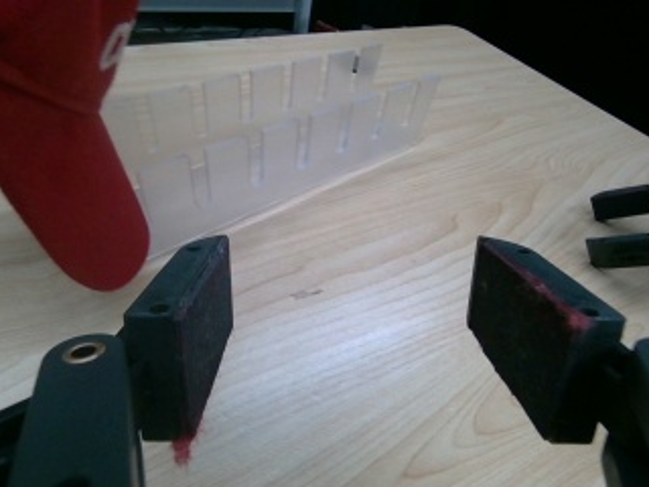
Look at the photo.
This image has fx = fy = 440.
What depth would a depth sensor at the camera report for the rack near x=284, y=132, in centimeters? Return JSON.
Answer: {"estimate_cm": 31.9}
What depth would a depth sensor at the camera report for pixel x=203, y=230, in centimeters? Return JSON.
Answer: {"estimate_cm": 31.8}
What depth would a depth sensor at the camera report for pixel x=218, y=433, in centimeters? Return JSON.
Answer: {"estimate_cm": 22.7}
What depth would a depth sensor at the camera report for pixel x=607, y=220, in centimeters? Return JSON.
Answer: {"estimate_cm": 41.9}
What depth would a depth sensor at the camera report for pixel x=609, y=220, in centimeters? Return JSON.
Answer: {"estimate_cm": 42.0}
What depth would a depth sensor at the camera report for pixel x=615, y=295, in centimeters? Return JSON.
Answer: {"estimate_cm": 34.8}
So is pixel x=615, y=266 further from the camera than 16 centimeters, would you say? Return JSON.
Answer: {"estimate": true}
